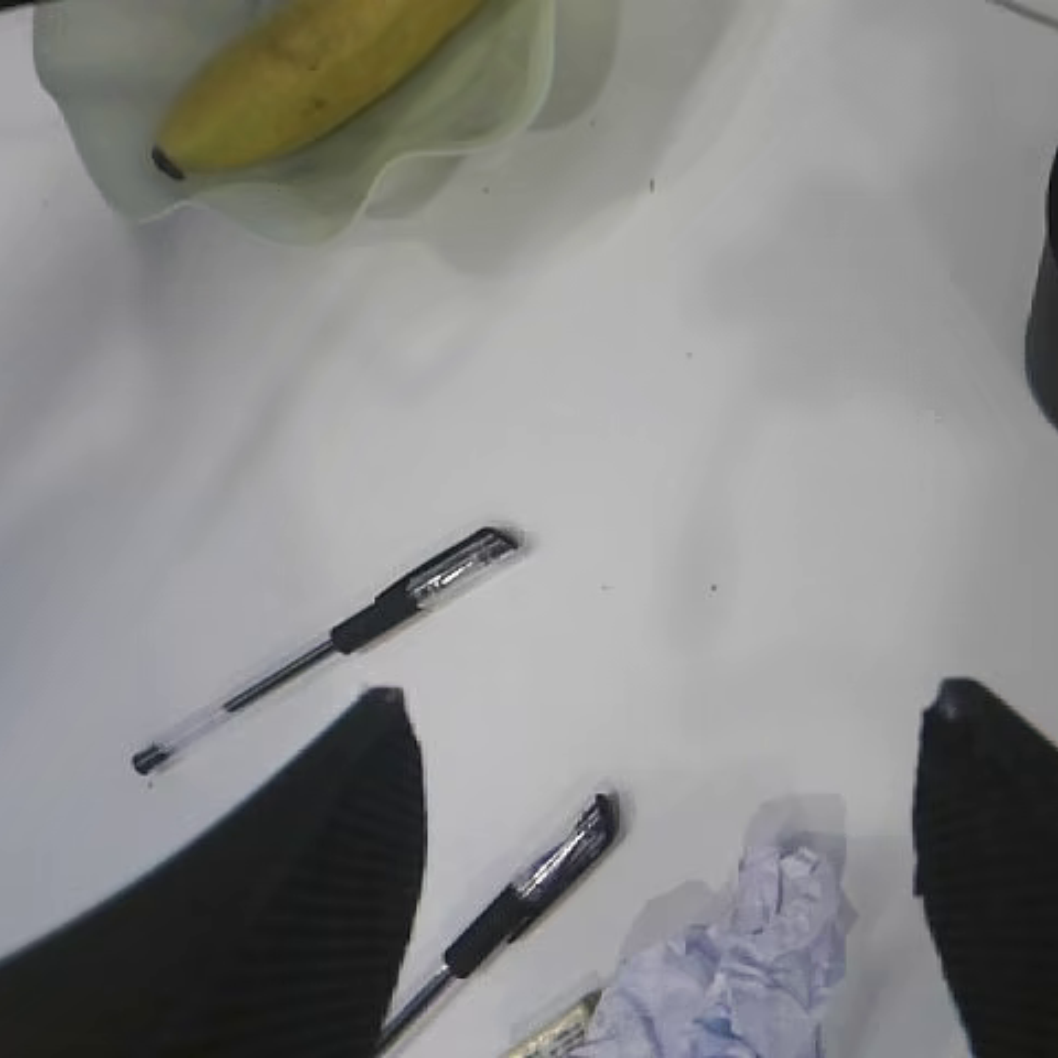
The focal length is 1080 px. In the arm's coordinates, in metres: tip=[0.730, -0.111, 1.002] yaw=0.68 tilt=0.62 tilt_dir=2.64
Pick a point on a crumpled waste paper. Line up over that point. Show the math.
Crumpled waste paper: pixel (724, 970)
Spot straight below the gripper: (831, 667)
Error right in the picture ≈ -0.024 m
Error up in the picture ≈ -0.072 m
Picture right, in the arm's axes = (cos(yaw), sin(yaw)) = (cos(0.68), sin(0.68)) = (0.778, 0.629)
Picture up, in the arm's axes = (-sin(yaw), cos(yaw)) = (-0.629, 0.778)
Move = error right × picture right + error up × picture up = -0.024 × (0.778, 0.629) + (-0.072) × (-0.629, 0.778) = (0.027, -0.071) m
Target = tip + move = (0.730, -0.111) + (0.027, -0.071) = (0.757, -0.182) m
Distance to move = √(0.027² + (-0.071)²) = 0.076 m
Already lined up (within 0.02 m)? 0.076 ≥ 0.02, so no
